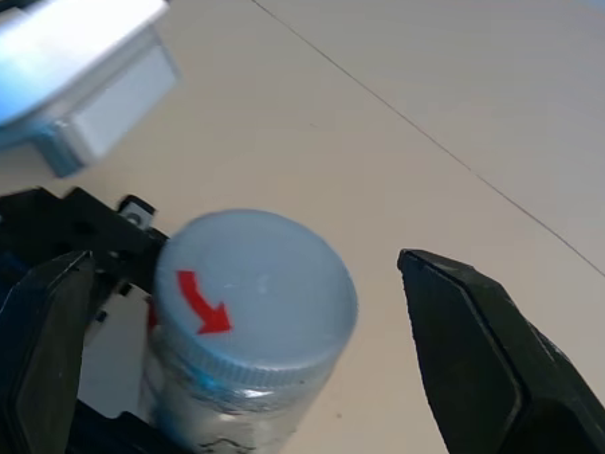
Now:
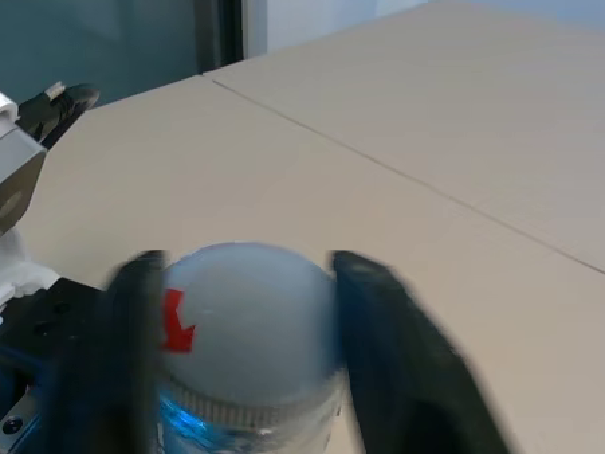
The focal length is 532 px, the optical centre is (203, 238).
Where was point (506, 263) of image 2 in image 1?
[442, 190]
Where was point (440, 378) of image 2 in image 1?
on the gripper
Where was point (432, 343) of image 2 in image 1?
on the gripper
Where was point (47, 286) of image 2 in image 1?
moved
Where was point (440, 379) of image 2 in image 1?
on the gripper
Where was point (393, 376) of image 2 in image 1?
on the gripper
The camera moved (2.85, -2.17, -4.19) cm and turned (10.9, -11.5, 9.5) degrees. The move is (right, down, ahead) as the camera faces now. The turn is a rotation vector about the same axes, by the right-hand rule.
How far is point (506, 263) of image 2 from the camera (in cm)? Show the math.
Same point in image 1: (442, 190)
Lens distortion: small
With the camera's turn undone = (442, 190) rotated by (-10.9, 11.5, -9.5) degrees = (578, 239)
Parallax in x = 578 − 506 = 72 px
Pixels from centre = 578 − 203 = 375 px
Depth = (focal length × move right − pixels from centre × move ahead) / parallax = (532 × 2.85 − 375 × (-4.19)) / 72 = (1516.2 − (-1571.25)) / 72 = 3087.45 / 72 = 42.9 cm
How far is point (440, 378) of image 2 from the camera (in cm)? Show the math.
Same point in image 1: it moves with the camera, so can't triangulate
Depth ≈ 8.5 cm
